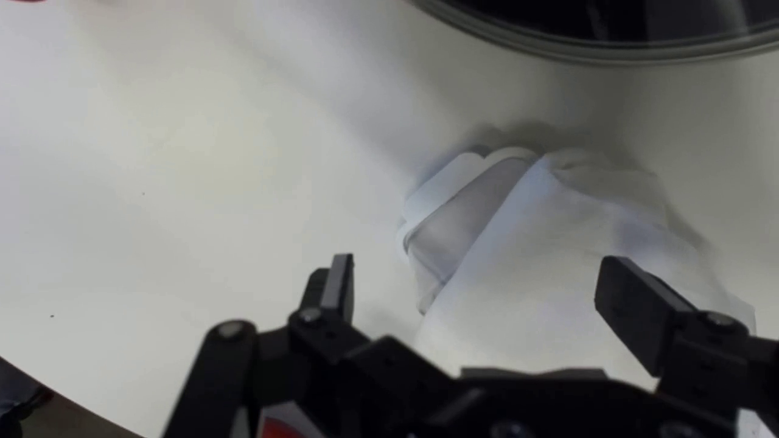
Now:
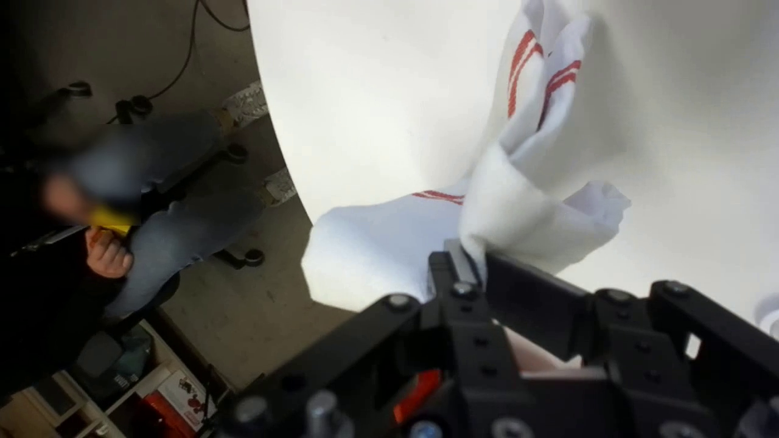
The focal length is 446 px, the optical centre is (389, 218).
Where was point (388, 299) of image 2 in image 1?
on the gripper
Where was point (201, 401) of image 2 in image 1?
out of view
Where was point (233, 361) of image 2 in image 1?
out of view
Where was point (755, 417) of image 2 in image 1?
on the gripper
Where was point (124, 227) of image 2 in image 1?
out of view
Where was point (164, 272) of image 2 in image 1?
out of view
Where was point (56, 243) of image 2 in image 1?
out of view
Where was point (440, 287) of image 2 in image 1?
on the gripper
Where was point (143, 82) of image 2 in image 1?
out of view
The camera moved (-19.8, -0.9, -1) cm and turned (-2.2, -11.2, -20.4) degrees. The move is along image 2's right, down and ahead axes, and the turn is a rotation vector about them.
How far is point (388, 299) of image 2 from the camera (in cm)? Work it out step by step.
Match in image 1: it moves with the camera, so can't triangulate
Depth ≈ 12.1 cm
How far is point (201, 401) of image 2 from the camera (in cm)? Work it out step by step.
Match in image 1: out of view, so can't triangulate
Depth ≈ 204.8 cm
